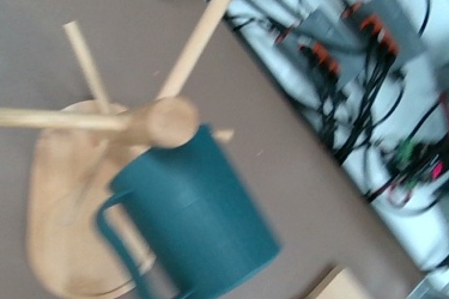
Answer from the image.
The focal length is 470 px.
The picture puts the cup at (182,195) at a depth of 0.24 metres.
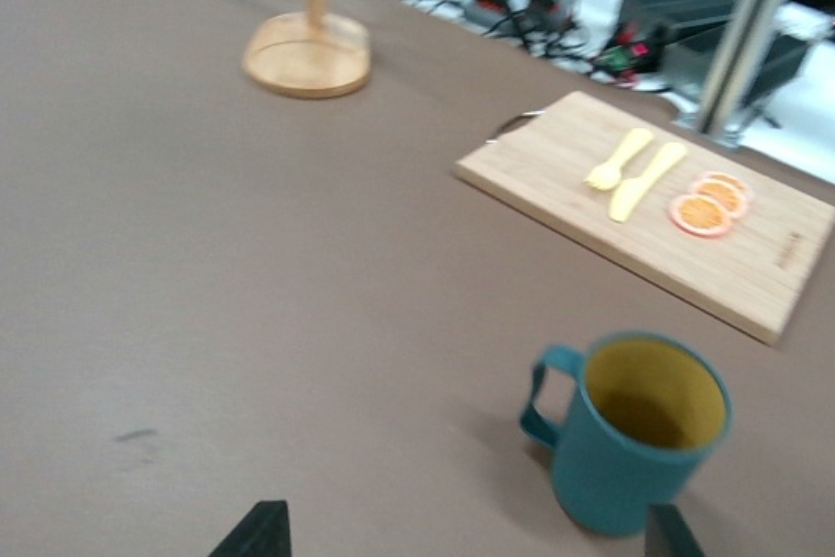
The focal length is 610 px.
The picture puts the cup at (648,415) at a depth of 0.37 metres.
